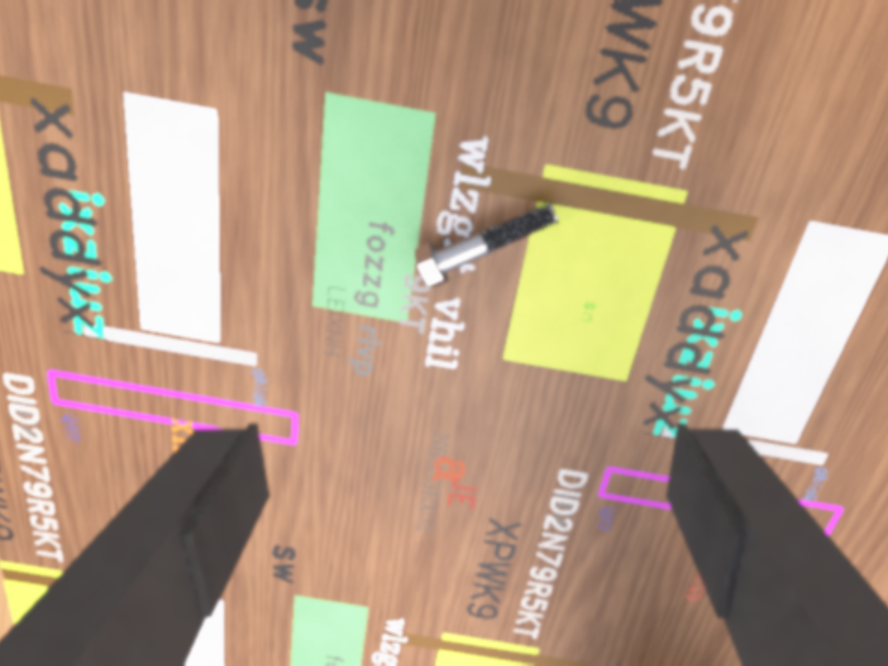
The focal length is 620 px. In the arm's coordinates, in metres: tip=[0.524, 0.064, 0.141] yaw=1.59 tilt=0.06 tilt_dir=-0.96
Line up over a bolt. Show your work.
Bolt: pixel (480, 245)
Where the gripper would land: (490, 238)
Offset right in the picture ≈ -0.004 m
Offset up in the picture ≈ -0.002 m
Picture right, in the arm's axes = (cos(yaw), sin(yaw)) = (cos(1.59), sin(1.59)) = (-0.019, 1.000)
Picture up, in the arm's axes = (-sin(yaw), cos(yaw)) = (-1.000, -0.019)
Move = offset right × picture right + offset up × picture up = -0.004 × (-0.019, 1.000) + (-0.002) × (-1.000, -0.019) = (0.002, -0.004) m
New position = tip + move = (0.524, 0.064) + (0.002, -0.004) = (0.526, 0.060) m
Distance to move = √(0.002² + (-0.004)²) = 0.004 m
Lined up already (within 0.02 m)? 0.004 < 0.02, so yes
